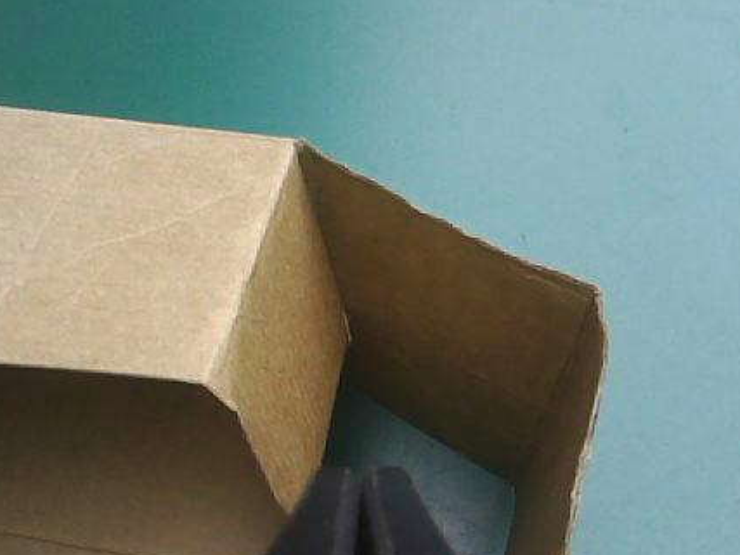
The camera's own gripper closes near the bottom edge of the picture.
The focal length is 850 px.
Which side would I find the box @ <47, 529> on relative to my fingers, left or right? left
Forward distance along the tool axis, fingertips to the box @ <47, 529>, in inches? 8.9
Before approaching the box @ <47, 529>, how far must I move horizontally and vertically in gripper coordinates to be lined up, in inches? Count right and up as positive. -5.5, -6.4
